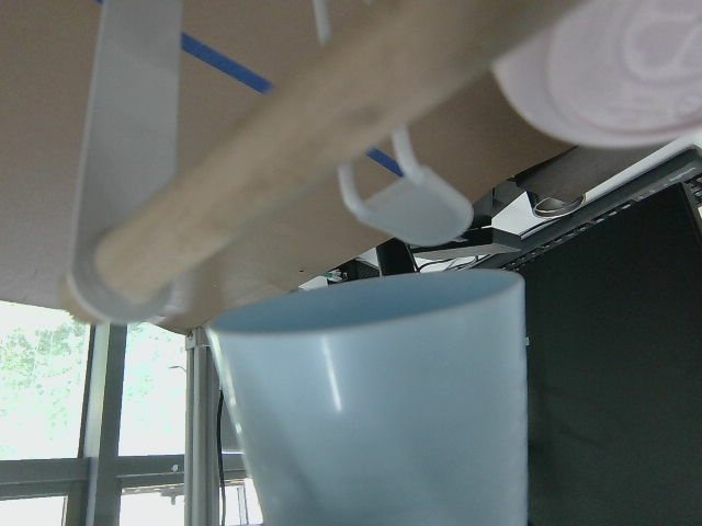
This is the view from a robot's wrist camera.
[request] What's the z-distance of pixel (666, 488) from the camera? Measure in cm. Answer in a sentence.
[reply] I'd estimate 34.1 centimeters.
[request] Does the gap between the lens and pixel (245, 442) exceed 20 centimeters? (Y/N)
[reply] N
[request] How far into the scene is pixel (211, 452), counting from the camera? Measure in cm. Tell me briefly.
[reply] 58.3 centimeters from the camera.
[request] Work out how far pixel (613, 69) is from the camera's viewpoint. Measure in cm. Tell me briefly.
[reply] 7.6 centimeters, roughly.
